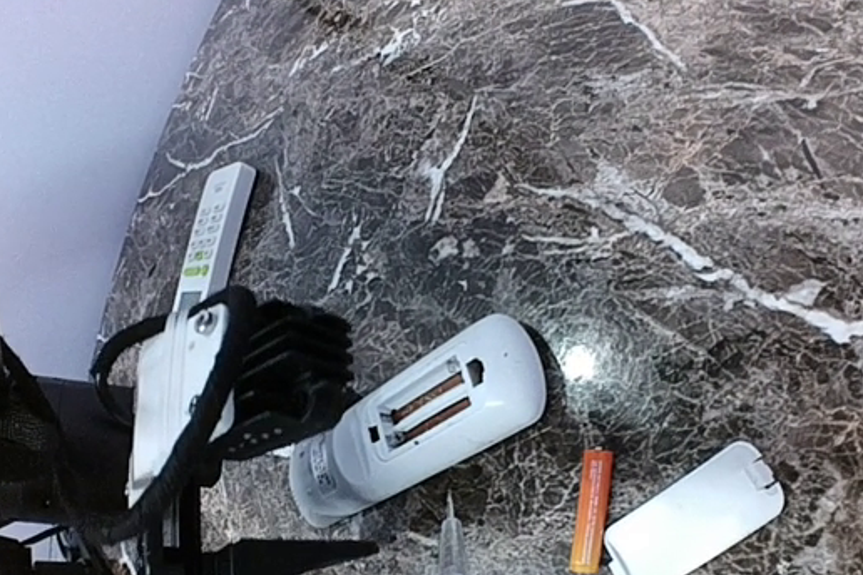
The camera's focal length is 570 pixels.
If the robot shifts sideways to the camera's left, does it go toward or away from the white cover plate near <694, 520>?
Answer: Away from
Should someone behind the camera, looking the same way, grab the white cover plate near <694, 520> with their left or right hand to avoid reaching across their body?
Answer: Right
